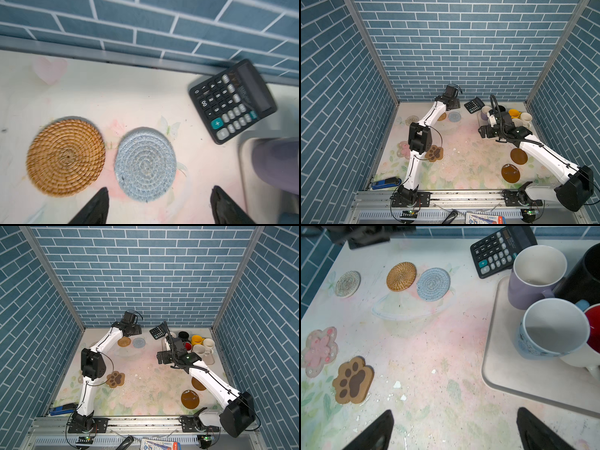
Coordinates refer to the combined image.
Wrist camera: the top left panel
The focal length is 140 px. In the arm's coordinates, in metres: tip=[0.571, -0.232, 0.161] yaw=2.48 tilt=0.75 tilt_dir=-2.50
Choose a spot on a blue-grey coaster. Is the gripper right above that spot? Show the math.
Blue-grey coaster: pixel (145, 163)
Spot straight below the gripper: (137, 168)
Gap right in the image ~ 0.014 m
Gap up in the image ~ 0.005 m
Image right, in the arm's axes = (cos(yaw), sin(yaw)) = (cos(2.48), sin(2.48)) = (-0.789, 0.614)
Image up, in the arm's axes = (-sin(yaw), cos(yaw)) = (-0.614, -0.789)
Move = gap right * image right + gap up * image up = 0.014 * (-0.789, 0.614) + 0.005 * (-0.614, -0.789) = (-0.014, 0.005) m
New position = tip + move = (0.571, -0.232) + (-0.014, 0.005) = (0.557, -0.227) m
Distance to move = sqrt((-0.014)**2 + 0.005**2) = 0.015 m
Lined up (within 0.02 m)? 0.015 < 0.02, so yes
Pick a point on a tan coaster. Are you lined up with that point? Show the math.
Tan coaster: pixel (66, 158)
Spot straight below the gripper: (137, 168)
Gap right in the image ~ -0.108 m
Gap up in the image ~ 0.018 m
Image right, in the arm's axes = (cos(yaw), sin(yaw)) = (cos(2.48), sin(2.48)) = (-0.789, 0.614)
Image up, in the arm's axes = (-sin(yaw), cos(yaw)) = (-0.614, -0.789)
Move = gap right * image right + gap up * image up = -0.108 * (-0.789, 0.614) + 0.018 * (-0.614, -0.789) = (0.074, -0.081) m
New position = tip + move = (0.571, -0.232) + (0.074, -0.081) = (0.645, -0.313) m
Distance to move = sqrt(0.074**2 + (-0.081)**2) = 0.110 m
Lined up (within 0.02 m)? 0.110 >= 0.02, so no
